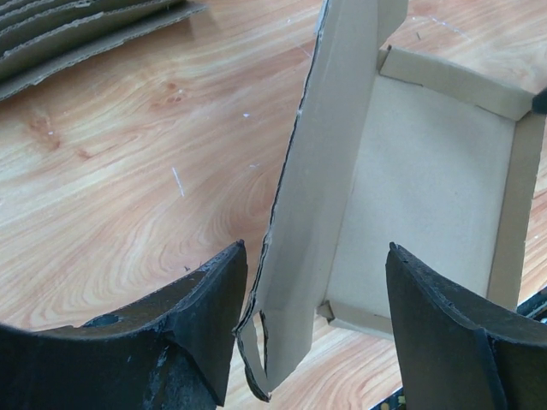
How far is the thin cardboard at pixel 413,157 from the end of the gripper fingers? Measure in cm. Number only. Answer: 18.1
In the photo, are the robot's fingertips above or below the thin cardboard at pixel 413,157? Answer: below
